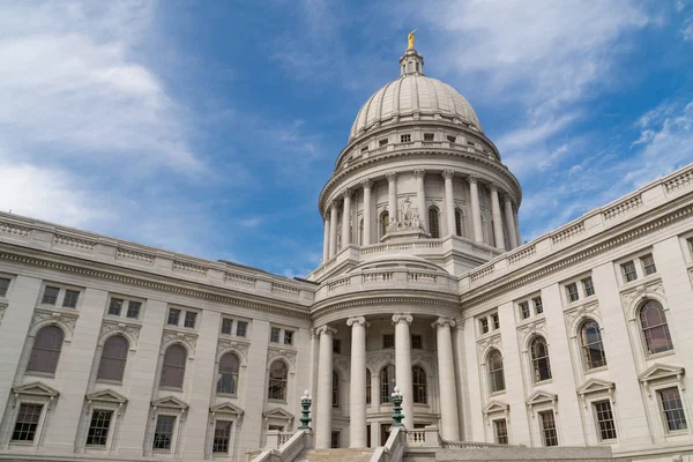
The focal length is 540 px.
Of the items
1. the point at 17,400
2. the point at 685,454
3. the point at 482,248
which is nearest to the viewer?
the point at 685,454

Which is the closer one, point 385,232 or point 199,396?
point 199,396

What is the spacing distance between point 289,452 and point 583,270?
1838 centimetres

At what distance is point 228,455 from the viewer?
110ft

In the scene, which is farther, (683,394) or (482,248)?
(482,248)

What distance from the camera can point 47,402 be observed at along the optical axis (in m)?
29.5

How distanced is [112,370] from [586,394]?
26695mm

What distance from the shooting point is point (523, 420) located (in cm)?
3105

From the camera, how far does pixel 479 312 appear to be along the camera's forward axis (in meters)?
36.6

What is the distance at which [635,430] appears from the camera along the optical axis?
25.1m

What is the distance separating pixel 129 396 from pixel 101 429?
87.3 inches

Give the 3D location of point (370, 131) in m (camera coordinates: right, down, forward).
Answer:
(2.78, -11.75, 63.47)

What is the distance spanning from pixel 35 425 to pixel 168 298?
10.1 m

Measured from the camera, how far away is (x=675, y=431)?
23859 mm

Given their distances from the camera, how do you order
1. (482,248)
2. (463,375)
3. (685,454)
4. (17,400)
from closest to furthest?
(685,454), (17,400), (463,375), (482,248)

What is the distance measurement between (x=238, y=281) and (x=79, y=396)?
1239 centimetres

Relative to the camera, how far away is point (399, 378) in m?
34.1

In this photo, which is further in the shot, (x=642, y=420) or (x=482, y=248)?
(x=482, y=248)

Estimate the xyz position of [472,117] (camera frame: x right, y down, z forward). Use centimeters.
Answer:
(1569, -1411, 6694)

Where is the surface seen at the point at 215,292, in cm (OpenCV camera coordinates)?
(-891, 420, 3669)

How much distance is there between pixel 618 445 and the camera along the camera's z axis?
25.8 meters

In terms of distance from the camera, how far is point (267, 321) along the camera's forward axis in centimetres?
3838

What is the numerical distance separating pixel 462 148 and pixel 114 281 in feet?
123
